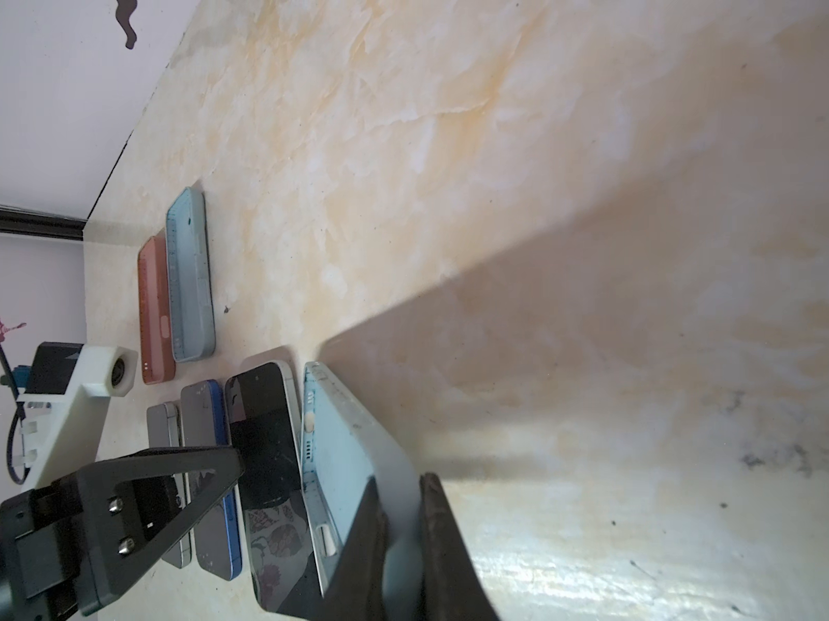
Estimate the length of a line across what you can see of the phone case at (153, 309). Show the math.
Actual size: about 15.4 cm
Edge pixels: (148, 239), (159, 382)
Size in the image = sqrt((159 - 148)^2 + (382 - 239)^2) = 143 px
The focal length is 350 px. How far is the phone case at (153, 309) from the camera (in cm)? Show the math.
Depth = focal length * actual size / size in the image = 350 * 15.4 / 143 = 37.7 cm
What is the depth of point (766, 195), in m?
0.097
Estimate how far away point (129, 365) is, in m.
0.256
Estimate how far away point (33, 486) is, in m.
0.206
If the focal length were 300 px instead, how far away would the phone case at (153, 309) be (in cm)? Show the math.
Depth = focal length * actual size / size in the image = 300 * 15.4 / 143 = 32.3 cm
